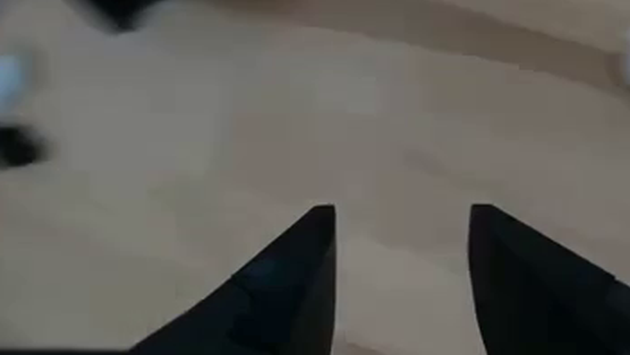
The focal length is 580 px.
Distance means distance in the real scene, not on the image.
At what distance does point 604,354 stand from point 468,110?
0.488 ft

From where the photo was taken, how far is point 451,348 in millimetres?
226

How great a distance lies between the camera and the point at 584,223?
199 millimetres

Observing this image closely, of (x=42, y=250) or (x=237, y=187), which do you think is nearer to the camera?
(x=237, y=187)

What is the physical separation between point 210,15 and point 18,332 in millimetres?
182

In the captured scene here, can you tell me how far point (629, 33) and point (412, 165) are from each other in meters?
0.085

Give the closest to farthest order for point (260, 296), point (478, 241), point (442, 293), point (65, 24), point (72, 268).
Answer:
point (260, 296) < point (478, 241) < point (442, 293) < point (65, 24) < point (72, 268)

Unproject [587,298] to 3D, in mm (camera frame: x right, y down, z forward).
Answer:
(32, 14, 69)

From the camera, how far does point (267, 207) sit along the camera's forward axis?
23.7cm

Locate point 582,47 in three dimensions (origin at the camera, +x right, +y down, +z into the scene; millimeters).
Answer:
(89, -43, 186)

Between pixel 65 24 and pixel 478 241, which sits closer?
pixel 478 241

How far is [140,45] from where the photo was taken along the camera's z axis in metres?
0.238

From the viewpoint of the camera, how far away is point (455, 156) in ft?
0.683

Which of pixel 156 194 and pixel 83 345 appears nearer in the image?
pixel 156 194

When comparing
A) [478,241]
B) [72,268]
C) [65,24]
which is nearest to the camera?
[478,241]

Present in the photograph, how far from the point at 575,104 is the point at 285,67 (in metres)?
0.104

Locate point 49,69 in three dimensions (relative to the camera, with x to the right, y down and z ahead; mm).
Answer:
(-114, -47, 254)

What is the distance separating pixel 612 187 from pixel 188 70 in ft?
0.533

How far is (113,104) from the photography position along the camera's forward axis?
24.8 centimetres

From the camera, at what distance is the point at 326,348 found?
92 mm

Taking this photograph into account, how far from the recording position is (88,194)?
262 millimetres

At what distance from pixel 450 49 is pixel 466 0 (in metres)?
0.017

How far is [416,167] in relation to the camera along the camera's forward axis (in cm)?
21.4
